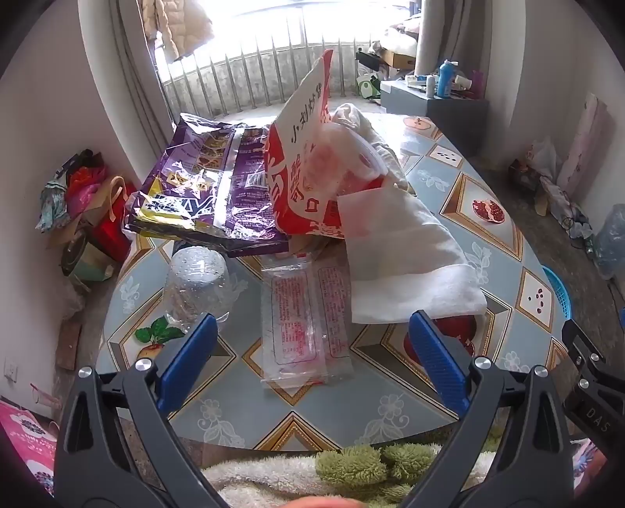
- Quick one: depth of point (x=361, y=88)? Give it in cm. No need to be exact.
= 193
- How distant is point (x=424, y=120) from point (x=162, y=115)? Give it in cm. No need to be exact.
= 131
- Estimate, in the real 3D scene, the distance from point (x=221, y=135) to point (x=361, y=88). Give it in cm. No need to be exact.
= 223
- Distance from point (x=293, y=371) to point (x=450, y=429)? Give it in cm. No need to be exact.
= 15
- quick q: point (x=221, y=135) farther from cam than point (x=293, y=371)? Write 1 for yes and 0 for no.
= 1
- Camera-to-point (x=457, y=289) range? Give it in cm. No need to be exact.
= 20
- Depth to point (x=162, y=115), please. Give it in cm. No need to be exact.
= 99
